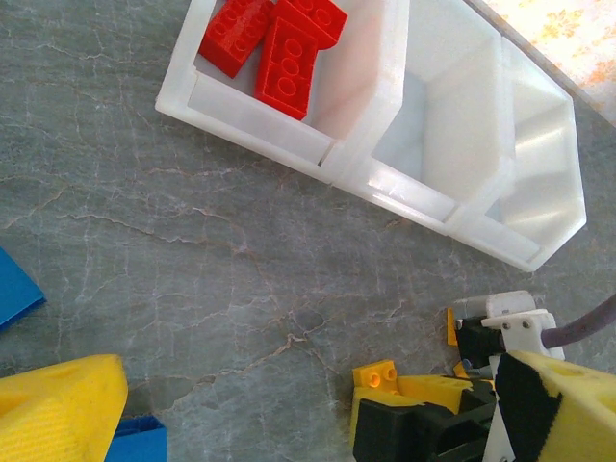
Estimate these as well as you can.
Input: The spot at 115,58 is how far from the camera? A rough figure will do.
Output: 0.23m
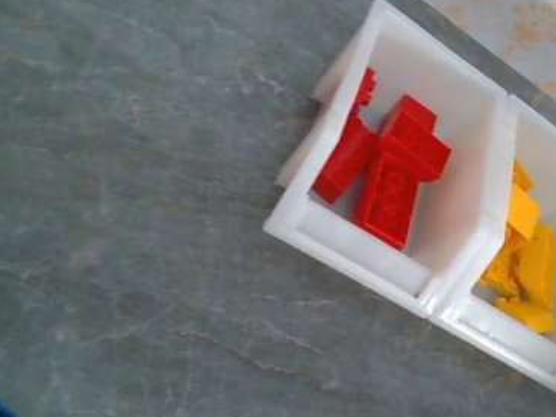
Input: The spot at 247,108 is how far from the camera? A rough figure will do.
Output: 0.42m
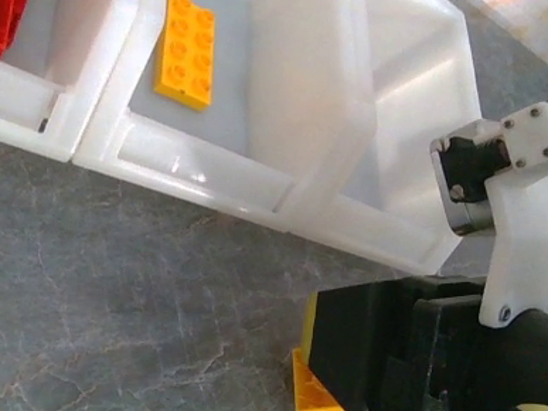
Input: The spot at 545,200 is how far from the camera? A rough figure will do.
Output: 0.22m
